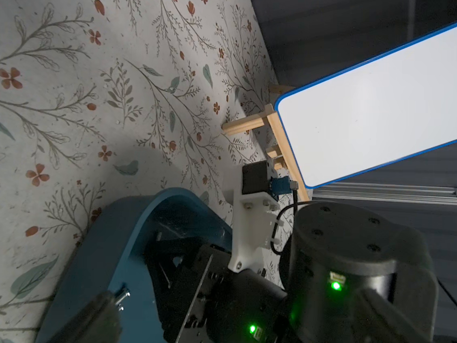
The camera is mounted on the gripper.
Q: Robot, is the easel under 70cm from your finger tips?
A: Yes.
